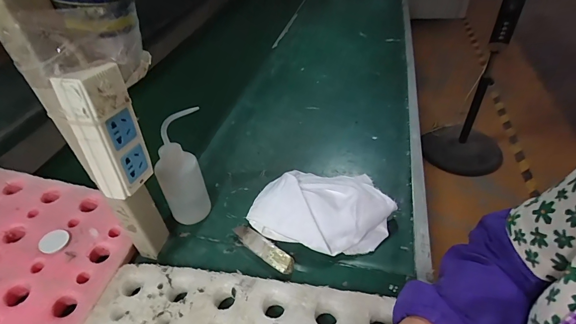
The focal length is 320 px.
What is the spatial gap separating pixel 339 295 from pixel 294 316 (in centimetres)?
5.8

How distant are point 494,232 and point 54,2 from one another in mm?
471

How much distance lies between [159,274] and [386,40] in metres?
0.988

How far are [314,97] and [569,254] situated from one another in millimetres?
604

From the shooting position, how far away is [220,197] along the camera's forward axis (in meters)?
0.556

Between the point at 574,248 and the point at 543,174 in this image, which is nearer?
the point at 574,248

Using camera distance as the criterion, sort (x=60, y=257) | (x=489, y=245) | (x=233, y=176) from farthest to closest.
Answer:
(x=233, y=176)
(x=60, y=257)
(x=489, y=245)

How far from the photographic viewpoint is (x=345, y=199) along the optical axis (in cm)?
47.8

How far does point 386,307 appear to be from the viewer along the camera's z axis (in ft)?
1.205

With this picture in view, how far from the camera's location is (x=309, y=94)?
2.654 ft

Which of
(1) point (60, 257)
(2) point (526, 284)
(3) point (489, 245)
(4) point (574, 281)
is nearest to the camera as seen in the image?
(4) point (574, 281)

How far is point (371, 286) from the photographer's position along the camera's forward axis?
1.397 ft

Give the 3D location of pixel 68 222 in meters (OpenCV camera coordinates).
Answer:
(-0.317, 0.087, 0.466)

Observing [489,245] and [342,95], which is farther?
[342,95]

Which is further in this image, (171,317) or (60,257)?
(60,257)

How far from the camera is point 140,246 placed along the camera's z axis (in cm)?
45.5

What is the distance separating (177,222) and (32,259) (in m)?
0.184

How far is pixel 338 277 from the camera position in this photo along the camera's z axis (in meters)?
0.436

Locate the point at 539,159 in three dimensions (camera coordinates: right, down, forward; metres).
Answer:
(1.303, -0.012, 1.675)

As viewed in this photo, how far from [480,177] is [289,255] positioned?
4.907 feet

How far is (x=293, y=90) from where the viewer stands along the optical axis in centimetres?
81.8

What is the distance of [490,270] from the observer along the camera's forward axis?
1.040 feet

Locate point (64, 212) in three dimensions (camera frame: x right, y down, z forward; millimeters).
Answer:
(-331, 74, 477)
